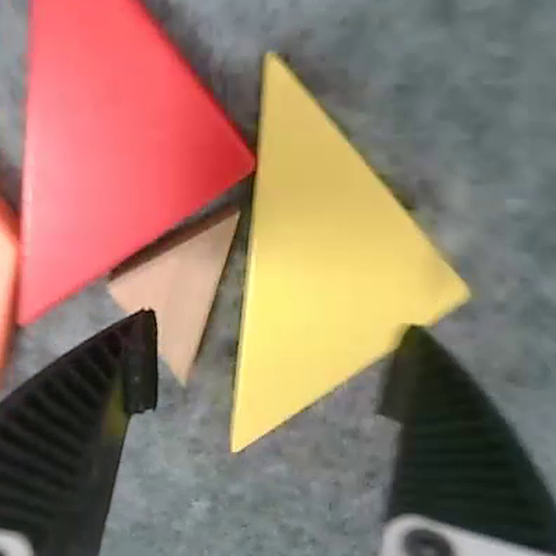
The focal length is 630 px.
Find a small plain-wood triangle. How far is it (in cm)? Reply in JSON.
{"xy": [179, 282], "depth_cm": 14.6}
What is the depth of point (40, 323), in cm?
15.3
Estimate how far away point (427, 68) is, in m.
0.128
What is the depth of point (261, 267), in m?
0.138
